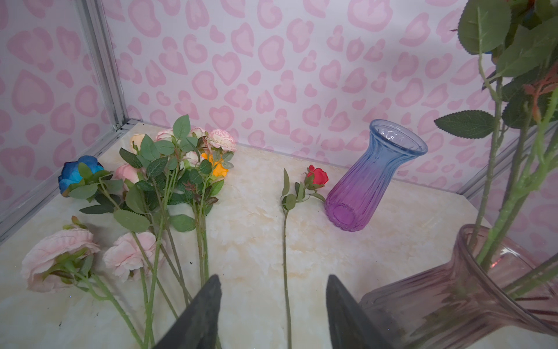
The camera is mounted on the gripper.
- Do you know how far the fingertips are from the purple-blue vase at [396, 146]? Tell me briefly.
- My estimate: 0.309 m.
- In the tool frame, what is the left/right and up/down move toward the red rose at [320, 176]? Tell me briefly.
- Go 0.132 m right and 0.142 m down.
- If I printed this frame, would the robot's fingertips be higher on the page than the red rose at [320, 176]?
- No.
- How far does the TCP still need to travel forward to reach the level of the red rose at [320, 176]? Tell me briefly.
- Roughly 0.385 m ahead of the tips.
